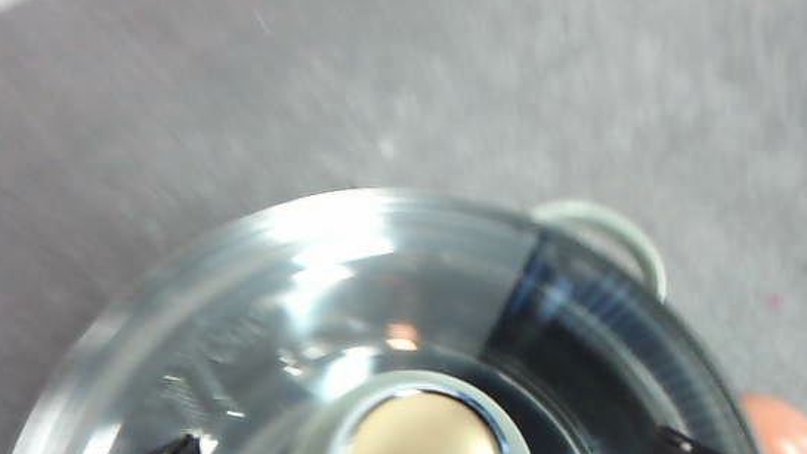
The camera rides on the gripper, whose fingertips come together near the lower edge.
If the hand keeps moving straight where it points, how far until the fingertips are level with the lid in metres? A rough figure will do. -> 0.05 m or so.
